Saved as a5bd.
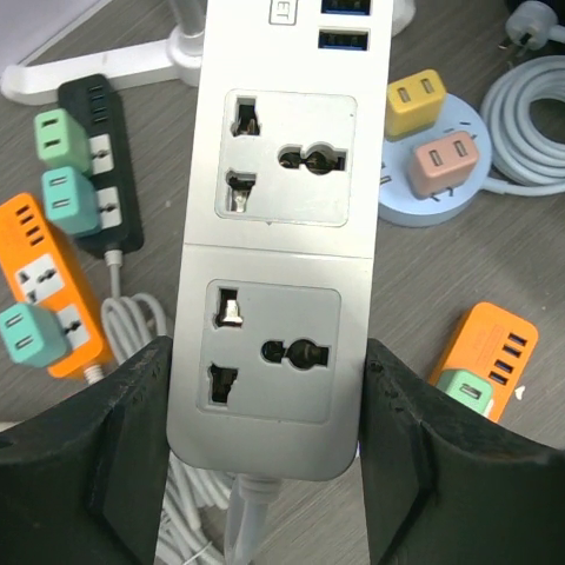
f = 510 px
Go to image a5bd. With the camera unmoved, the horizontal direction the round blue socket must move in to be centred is left.
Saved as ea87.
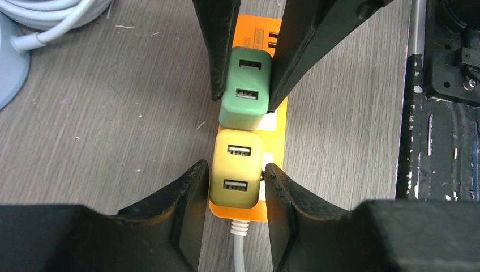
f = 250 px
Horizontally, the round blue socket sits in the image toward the left.
